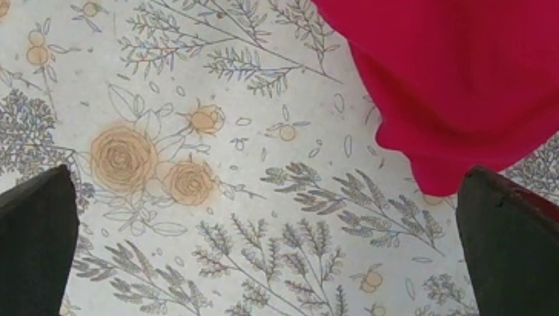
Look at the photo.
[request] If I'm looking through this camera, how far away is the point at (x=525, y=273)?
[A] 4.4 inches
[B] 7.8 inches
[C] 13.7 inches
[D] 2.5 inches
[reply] A
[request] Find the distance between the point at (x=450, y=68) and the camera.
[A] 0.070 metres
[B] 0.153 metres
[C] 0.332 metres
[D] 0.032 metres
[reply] C
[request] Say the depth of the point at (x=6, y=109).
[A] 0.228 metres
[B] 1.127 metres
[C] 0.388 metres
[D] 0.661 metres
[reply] C
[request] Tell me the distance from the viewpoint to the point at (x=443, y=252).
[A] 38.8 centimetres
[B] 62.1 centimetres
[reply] A
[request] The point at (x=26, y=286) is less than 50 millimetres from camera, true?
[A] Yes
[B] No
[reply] B
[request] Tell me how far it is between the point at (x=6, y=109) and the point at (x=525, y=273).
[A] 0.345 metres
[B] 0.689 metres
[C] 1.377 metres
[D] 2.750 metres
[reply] A
